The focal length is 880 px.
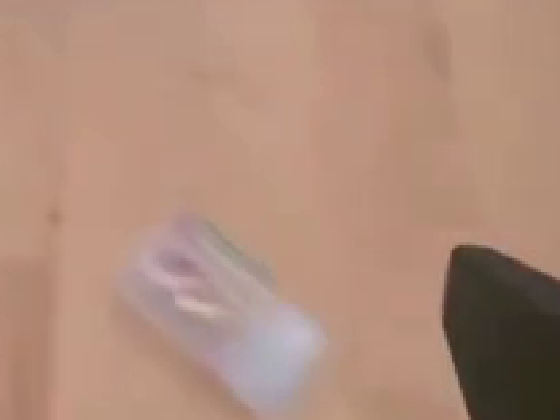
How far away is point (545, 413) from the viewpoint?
3.67 inches

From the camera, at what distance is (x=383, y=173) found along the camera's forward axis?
0.306 metres

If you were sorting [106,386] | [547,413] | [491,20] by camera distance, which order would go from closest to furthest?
[547,413]
[106,386]
[491,20]

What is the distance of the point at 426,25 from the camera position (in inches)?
13.04

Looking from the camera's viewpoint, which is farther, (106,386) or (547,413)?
(106,386)

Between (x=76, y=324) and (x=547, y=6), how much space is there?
207 millimetres

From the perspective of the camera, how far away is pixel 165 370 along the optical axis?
0.271 m

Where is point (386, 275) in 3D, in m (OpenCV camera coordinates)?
(0.032, 0.021, 0.292)

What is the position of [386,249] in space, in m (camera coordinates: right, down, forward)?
(0.033, 0.012, 0.296)

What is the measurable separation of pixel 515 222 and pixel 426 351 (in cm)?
5.5

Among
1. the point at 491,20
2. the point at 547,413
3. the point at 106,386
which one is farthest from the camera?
the point at 491,20

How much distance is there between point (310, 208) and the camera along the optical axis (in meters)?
0.297

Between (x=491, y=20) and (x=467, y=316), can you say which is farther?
(x=491, y=20)

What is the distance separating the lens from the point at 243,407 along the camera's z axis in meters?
0.270

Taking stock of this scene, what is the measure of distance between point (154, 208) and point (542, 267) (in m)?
0.126

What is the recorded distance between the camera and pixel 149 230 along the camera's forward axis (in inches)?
11.28

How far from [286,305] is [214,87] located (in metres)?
0.092

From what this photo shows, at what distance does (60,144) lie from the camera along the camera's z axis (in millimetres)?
294

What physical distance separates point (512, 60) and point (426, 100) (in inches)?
1.44

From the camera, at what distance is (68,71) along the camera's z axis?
30.5 cm

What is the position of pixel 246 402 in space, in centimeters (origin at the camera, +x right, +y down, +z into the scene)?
(-1.1, 5.8, 27.0)

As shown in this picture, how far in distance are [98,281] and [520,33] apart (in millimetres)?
178
